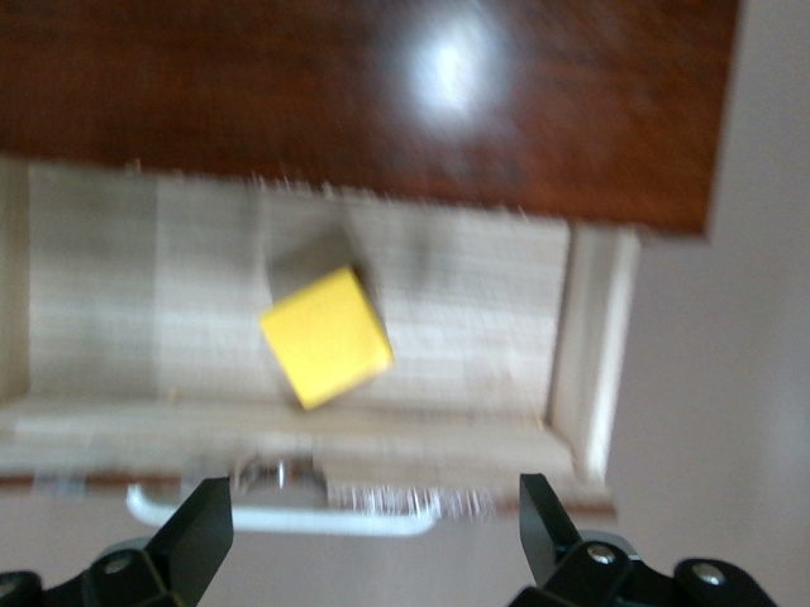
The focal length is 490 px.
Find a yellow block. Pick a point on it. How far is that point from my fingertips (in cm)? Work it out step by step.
Where the fingertips would meet: pixel (375, 483), depth ≈ 16.4 cm
Yellow block: pixel (324, 334), depth ≈ 26.2 cm
Forward = object depth - fingertip depth = 26.2 - 16.4 = 9.8 cm
Right of the fingertips ≈ -3.4 cm
Down from the fingertips ≈ -4.4 cm
Total distance = √(forward² + right² + down²) = √(9.8² + (-3.4)² + (-4.4)²) = 11.3 cm
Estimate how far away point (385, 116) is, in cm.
19.0
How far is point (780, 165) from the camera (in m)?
0.416
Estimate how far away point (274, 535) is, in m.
0.407
